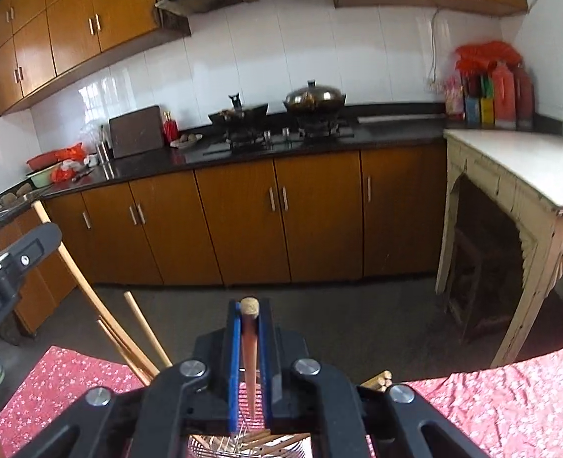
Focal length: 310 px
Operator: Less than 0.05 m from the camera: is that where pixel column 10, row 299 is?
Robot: nope
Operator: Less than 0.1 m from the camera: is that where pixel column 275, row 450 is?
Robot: nope
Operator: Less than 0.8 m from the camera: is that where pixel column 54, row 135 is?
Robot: nope
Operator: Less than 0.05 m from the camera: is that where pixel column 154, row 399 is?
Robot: nope
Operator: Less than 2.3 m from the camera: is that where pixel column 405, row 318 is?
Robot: yep
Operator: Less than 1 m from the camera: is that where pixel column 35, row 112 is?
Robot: nope
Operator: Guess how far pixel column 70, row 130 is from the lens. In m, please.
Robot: 1.9 m
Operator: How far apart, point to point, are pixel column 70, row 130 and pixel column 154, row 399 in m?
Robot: 2.6 m
